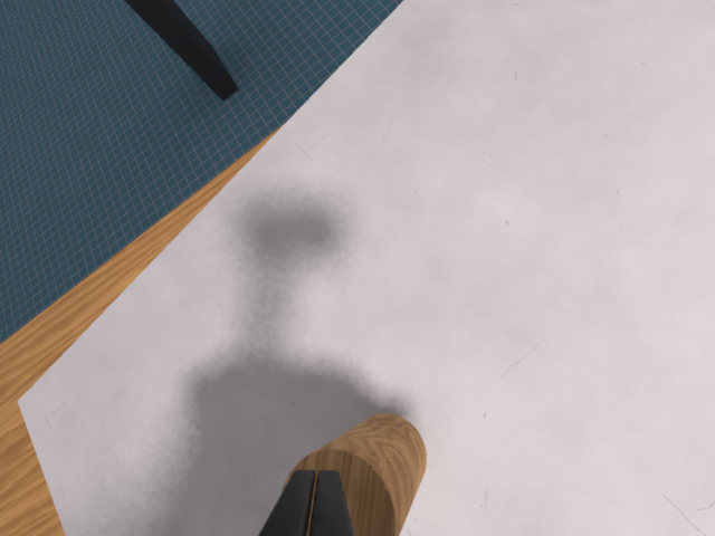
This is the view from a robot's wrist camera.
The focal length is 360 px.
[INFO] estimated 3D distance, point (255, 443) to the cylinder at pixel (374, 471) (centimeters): 11.2
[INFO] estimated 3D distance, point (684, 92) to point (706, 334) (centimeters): 11.2
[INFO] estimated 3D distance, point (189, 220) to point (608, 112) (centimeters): 25.0
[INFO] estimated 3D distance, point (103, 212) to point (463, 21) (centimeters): 188.6
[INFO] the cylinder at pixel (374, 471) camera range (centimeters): 10.4
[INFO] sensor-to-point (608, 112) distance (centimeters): 17.7
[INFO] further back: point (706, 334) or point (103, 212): point (103, 212)
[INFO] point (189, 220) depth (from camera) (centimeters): 24.4
